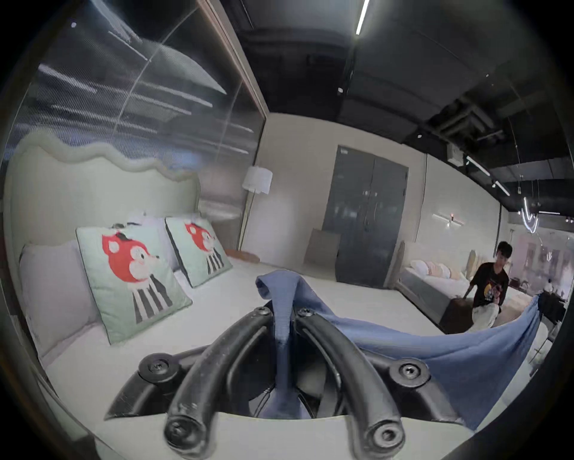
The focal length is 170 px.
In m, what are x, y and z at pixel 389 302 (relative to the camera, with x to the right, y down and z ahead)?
(0.759, 0.537, 1.039)

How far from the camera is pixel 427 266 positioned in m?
2.17

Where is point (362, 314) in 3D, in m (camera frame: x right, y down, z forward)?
(0.433, 0.488, 0.849)

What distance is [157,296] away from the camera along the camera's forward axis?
465 mm

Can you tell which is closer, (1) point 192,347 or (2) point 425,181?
(1) point 192,347

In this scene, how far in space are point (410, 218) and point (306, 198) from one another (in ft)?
6.64

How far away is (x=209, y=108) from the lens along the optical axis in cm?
122.6

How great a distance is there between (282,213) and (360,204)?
1.34 meters

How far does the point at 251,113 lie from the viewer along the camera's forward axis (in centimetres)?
215.1

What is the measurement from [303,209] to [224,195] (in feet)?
4.37

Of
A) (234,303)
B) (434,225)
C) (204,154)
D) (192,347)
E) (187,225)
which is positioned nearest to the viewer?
(192,347)

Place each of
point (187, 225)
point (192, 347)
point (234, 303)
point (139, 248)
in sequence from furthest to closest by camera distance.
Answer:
point (187, 225)
point (234, 303)
point (139, 248)
point (192, 347)

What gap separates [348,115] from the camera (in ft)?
7.69

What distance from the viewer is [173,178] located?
3.404 ft

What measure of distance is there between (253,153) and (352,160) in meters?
1.72

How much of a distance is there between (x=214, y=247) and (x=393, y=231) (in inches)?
115.61

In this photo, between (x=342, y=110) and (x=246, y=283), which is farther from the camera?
(x=342, y=110)

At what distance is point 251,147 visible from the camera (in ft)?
8.31

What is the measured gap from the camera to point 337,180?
273.8cm

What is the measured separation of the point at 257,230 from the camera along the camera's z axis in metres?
2.90

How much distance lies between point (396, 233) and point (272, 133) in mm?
2912

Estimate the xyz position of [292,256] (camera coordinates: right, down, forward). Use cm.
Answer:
(8.1, 45.9, 290.2)

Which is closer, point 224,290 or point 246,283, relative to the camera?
point 224,290
